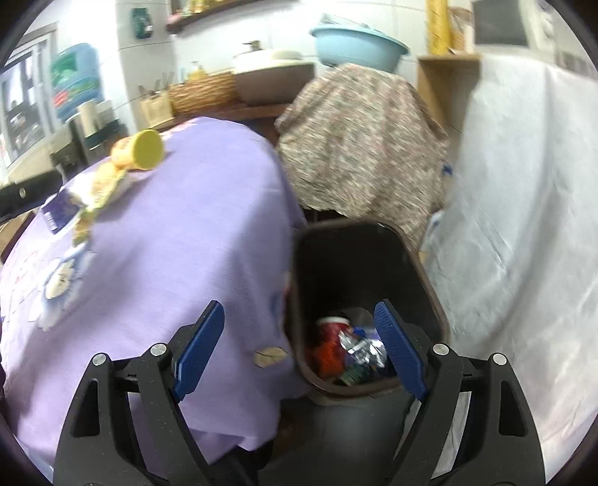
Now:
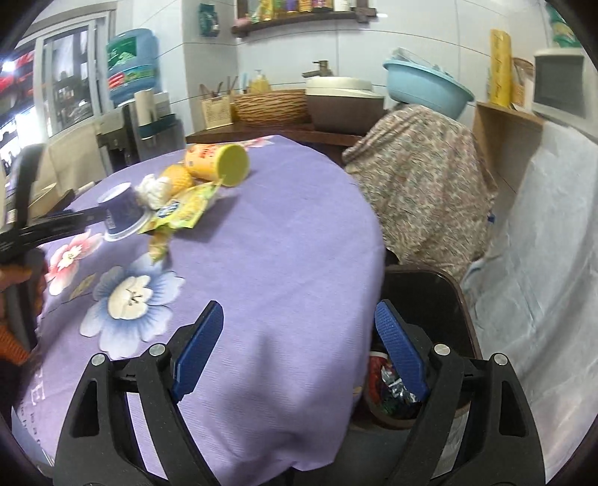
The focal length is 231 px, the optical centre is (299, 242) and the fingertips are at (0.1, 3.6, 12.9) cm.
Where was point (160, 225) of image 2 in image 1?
[83, 214]
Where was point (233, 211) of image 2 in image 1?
[145, 189]
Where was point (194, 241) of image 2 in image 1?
[111, 221]
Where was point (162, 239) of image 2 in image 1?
[86, 225]
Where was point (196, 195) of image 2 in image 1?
[113, 182]
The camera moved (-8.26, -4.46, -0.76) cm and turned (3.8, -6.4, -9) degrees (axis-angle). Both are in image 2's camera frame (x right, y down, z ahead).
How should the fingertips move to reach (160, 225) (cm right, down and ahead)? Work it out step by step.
Match in image 1: (83, 214)
Lens distortion: too large to triangulate
Depth ≈ 24.0 cm
Right of the camera ≈ -16.7 cm
Down from the camera ≈ -2.0 cm
From the fingertips = (right, down, depth) - fingertips = (-16.7, -2.0, 24.0) - (0.1, 3.6, 12.9) = (-16.8, -5.6, 11.1) cm
Between the fingers? no
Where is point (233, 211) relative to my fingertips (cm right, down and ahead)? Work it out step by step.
Match in image 1: (145, 189)
Lens distortion: too large to triangulate
Depth ≈ 29.1 cm
Right of the camera ≈ -8.7 cm
Down from the camera ≈ -4.1 cm
From the fingertips = (right, down, depth) - fingertips = (-8.7, -4.1, 29.1) - (0.1, 3.6, 12.9) = (-8.8, -7.7, 16.2) cm
Between the fingers? no
